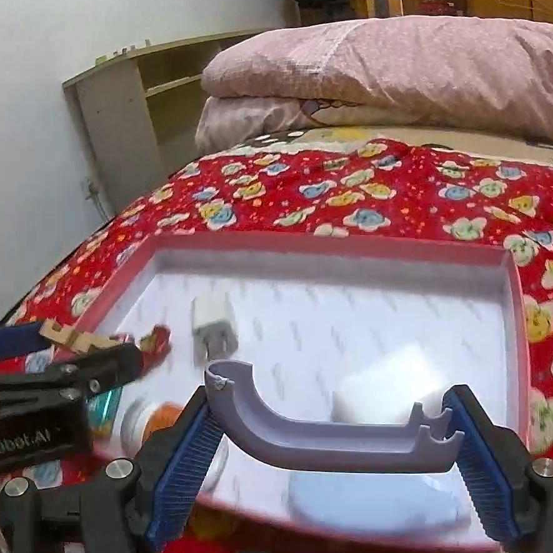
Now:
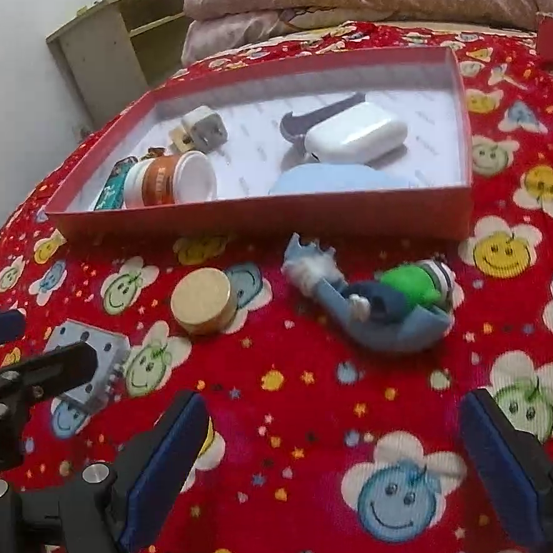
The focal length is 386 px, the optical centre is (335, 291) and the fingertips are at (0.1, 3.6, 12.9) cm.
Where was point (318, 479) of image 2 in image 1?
out of view
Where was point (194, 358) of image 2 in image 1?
out of view
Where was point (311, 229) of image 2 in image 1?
[336, 542]
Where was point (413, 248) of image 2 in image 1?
out of view
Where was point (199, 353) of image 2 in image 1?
out of view
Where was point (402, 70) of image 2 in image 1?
[449, 269]
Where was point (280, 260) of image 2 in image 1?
out of view
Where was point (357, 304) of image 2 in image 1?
out of view
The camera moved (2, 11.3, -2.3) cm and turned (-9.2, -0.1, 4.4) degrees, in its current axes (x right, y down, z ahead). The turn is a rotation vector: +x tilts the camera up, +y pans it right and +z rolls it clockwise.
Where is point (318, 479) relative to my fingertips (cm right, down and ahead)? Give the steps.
In image 1: out of view, so can't triangulate
Depth ≈ 12.3 cm
Right of the camera ≈ -0.6 cm
Down from the camera ≈ 6.6 cm
From the fingertips = (right, down, depth) - fingertips = (-0.6, 6.6, 12.3) - (0.1, 3.6, 12.9) = (-0.7, 3.0, -0.6) cm
Between the fingers? no
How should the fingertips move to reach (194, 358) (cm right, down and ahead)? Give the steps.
In image 1: out of view, so can't triangulate
Depth ≈ 16.0 cm
Right of the camera ≈ -6.3 cm
Down from the camera ≈ 2.9 cm
From the fingertips = (right, down, depth) - fingertips = (-6.3, 2.9, 16.0) - (0.1, 3.6, 12.9) = (-6.4, -0.7, 3.1) cm
Between the fingers? no
